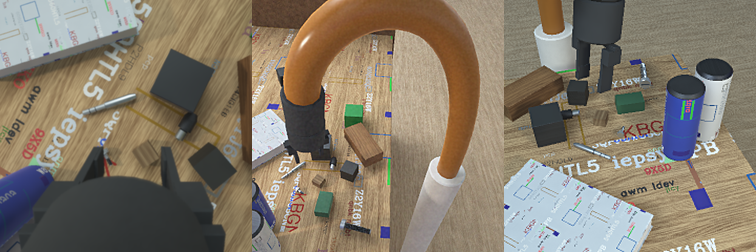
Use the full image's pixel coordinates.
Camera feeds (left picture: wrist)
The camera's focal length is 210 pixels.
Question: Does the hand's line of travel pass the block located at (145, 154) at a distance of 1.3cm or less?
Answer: No

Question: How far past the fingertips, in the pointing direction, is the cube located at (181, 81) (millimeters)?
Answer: 59mm

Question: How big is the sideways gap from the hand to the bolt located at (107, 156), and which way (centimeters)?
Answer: Left 3.5cm

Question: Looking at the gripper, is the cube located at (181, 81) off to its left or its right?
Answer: Right

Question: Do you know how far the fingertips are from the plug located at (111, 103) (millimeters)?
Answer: 102mm

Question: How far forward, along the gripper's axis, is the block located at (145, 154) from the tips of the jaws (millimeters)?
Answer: 73mm

